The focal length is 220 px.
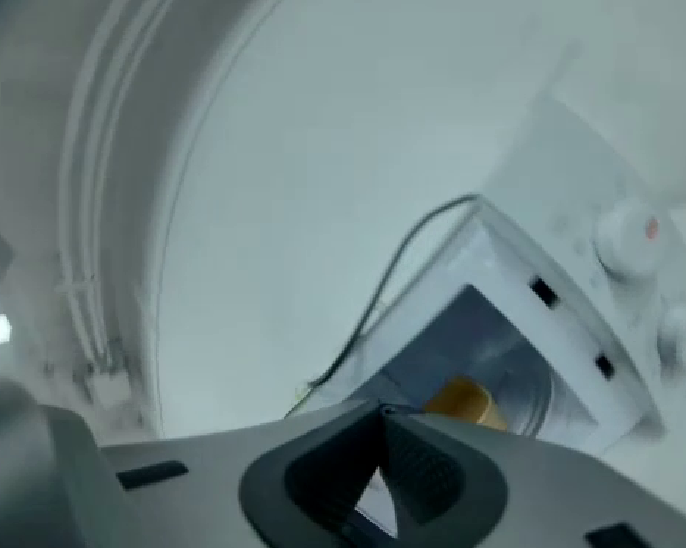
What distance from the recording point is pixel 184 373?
4.680ft

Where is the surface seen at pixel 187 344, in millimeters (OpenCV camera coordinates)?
(-1031, 438, 1296)

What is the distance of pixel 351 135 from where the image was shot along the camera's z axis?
54.3cm

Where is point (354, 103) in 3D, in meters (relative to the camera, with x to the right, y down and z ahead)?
(0.018, -0.465, 0.530)

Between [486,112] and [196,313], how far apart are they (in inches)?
57.84

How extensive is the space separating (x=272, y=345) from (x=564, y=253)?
2.773ft

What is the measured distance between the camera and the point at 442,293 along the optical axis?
0.16 metres

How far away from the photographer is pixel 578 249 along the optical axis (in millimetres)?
89

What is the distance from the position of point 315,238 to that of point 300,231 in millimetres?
60

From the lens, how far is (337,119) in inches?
22.14

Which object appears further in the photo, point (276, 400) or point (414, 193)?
point (276, 400)

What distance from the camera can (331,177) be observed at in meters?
0.58

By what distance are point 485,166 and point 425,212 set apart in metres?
0.16

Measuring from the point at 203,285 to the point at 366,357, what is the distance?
1.09 metres

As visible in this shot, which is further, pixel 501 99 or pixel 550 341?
pixel 501 99

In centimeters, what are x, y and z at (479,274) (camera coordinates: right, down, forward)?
(10.3, -0.1, 14.9)

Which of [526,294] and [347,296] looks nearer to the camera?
[526,294]

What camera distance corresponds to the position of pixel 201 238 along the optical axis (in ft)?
3.27

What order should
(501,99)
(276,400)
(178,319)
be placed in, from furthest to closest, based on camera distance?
(178,319) > (276,400) > (501,99)

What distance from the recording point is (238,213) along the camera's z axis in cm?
81.8

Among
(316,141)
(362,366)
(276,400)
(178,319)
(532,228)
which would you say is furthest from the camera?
(178,319)

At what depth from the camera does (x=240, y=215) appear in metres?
0.81

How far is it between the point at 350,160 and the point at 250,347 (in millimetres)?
781
